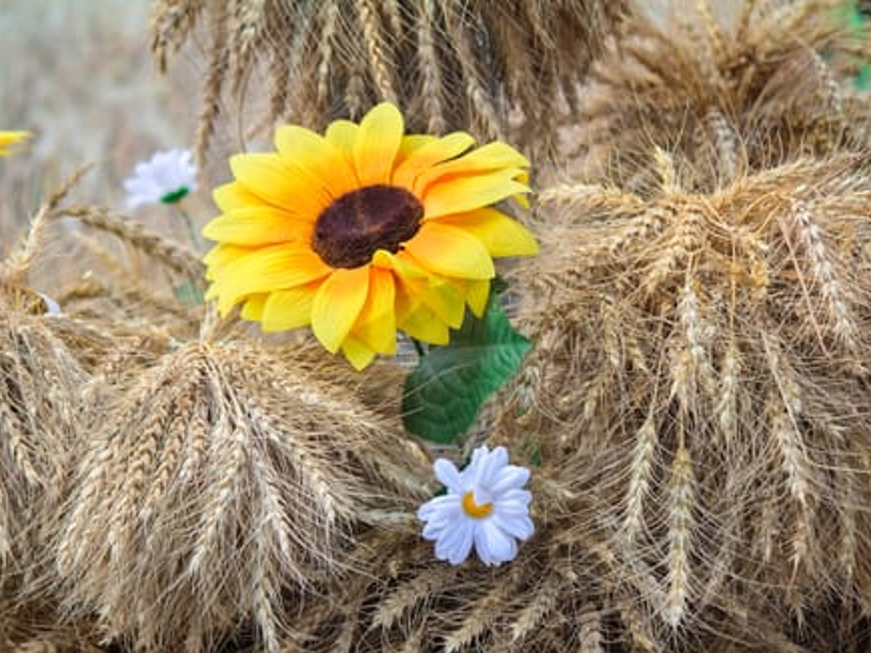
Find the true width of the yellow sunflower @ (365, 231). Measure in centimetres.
14.0 cm
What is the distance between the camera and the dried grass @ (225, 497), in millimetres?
724 mm
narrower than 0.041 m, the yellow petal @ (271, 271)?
yes
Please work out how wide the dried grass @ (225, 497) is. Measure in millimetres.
153 mm
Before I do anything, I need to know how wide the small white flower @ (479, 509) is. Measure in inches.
1.9 in
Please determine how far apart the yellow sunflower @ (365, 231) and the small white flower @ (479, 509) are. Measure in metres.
0.130 m
